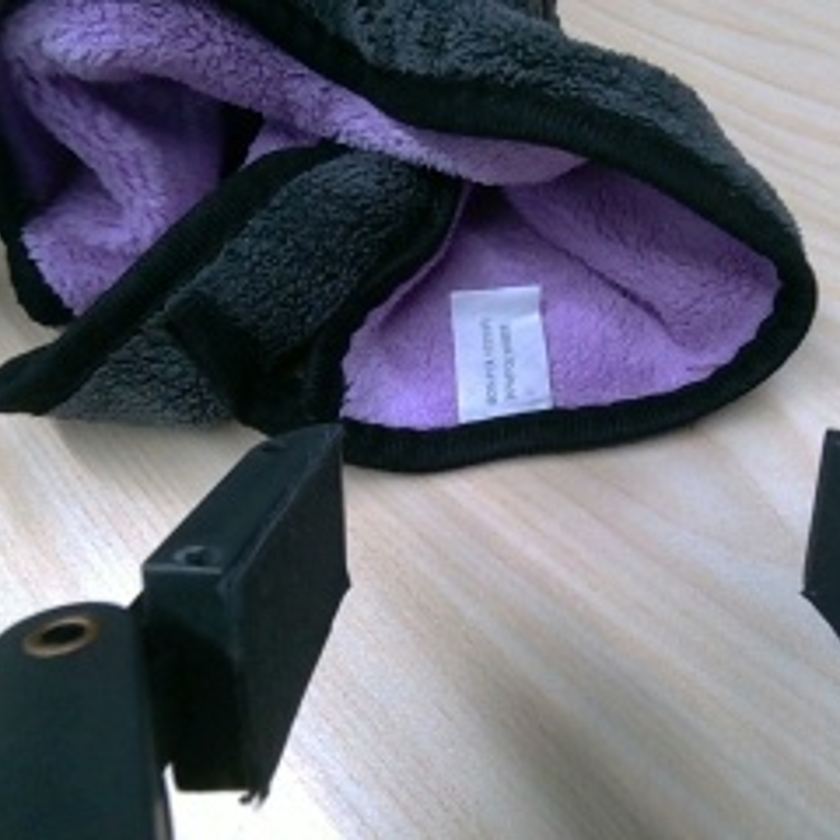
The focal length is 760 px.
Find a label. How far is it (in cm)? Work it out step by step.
Location: (502, 358)
Edges: (458, 357), (545, 349)
Apparent size = sqrt((545 - 458)**2 + (357 - 349)**2) = 87 px
Real size ~ 1.9 cm
Distance = focal length * real size / apparent size = 760 * 1.9 / 87 = 16.6 cm
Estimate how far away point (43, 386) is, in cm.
14.8
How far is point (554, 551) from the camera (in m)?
0.151
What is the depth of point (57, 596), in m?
0.155
